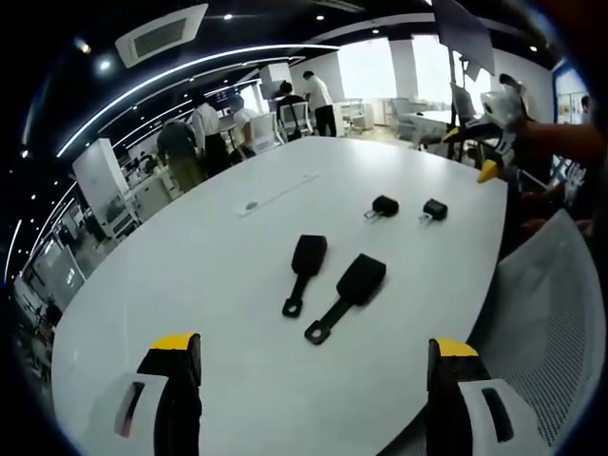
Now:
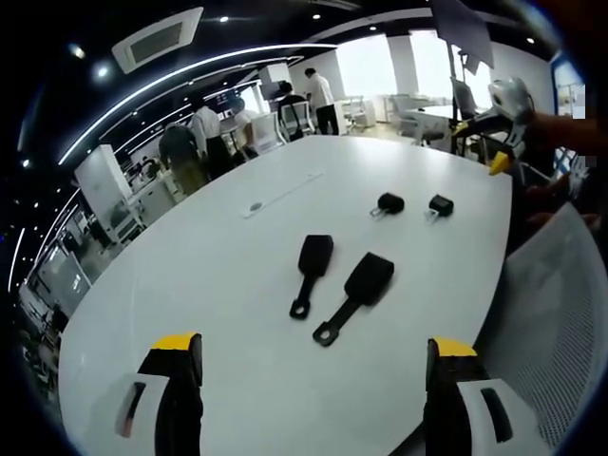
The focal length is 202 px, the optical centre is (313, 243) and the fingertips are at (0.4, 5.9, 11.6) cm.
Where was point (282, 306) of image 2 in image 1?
[275, 304]
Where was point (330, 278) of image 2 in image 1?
[322, 278]
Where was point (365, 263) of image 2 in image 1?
[357, 264]
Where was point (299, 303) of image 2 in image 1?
[292, 302]
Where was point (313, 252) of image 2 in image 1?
[306, 252]
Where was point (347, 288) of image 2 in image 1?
[339, 288]
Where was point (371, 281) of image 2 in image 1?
[363, 282]
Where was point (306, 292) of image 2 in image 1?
[299, 291]
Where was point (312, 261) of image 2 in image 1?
[305, 261]
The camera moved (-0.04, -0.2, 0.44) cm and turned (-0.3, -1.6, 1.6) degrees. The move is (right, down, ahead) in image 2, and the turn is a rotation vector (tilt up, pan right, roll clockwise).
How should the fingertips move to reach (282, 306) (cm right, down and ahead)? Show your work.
Same point in image 1: (275, 304)
Lens distortion: small
Corrected for the turn = (275, 304) rotated by (0.3, 1.6, -1.6) degrees = (283, 304)
Shift in y = 304 - 306 = -2 px, too small to triangulate
Depth: about 31.6 cm
Right of the camera: about -5.1 cm
Down from the camera: about 10.3 cm
From the fingertips = (right, down, depth) - fingertips = (-5.1, 10.3, 31.6) - (0.4, 5.9, 11.6) = (-5.5, 4.4, 20.0) cm
Between the fingers? no
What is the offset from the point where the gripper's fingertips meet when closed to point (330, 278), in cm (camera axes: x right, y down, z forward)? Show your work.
Same point in image 1: (322, 278)
Lens distortion: small
Corrected for the turn = (322, 278) rotated by (0.3, 1.6, -1.6) degrees = (329, 277)
Shift in x = 329 - 330 = -1 px, too small to triangulate
Depth: about 33.5 cm
Right of the camera: about 2.7 cm
Down from the camera: about 6.0 cm
From the fingertips = (right, down, depth) - fingertips = (2.7, 6.0, 33.5) - (0.4, 5.9, 11.6) = (2.3, 0.1, 21.9) cm
Between the fingers? no
